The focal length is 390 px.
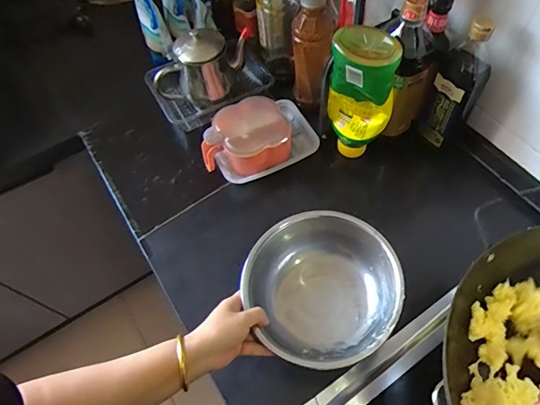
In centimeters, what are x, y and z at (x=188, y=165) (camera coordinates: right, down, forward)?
(-14.7, -6.7, 73.2)

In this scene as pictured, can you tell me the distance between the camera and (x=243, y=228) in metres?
0.66

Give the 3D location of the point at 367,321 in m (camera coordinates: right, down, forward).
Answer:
(0.137, 0.166, 0.530)

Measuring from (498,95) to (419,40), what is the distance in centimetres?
17.9

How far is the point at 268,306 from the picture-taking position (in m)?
0.53

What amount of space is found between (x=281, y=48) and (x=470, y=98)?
43.0 centimetres

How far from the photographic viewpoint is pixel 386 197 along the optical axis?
0.77 metres

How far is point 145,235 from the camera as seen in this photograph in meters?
0.66

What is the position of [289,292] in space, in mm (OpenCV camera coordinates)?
(29, 133, 568)

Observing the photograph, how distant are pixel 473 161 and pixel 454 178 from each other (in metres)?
0.05

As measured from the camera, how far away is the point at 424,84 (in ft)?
1.98

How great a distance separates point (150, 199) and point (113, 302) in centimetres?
73.0

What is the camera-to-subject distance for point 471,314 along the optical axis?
0.43 metres

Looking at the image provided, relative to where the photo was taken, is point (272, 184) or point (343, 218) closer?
point (343, 218)

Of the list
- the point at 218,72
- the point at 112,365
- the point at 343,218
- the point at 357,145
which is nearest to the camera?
the point at 112,365

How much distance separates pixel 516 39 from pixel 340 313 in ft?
1.54

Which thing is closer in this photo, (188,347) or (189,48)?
(188,347)

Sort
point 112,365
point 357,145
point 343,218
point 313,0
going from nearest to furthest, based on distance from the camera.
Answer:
point 112,365 < point 343,218 < point 313,0 < point 357,145

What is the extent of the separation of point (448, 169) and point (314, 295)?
1.210 ft

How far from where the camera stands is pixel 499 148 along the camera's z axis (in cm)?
63.3

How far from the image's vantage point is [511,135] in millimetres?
608

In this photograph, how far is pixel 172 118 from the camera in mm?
746

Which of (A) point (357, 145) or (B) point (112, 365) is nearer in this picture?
(B) point (112, 365)
